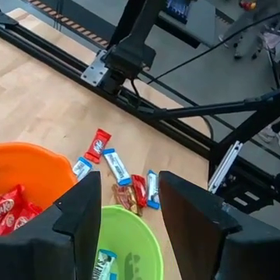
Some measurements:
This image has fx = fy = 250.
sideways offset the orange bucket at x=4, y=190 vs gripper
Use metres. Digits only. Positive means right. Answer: -0.180
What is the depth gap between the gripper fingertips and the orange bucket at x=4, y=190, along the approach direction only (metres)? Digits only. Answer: 0.267
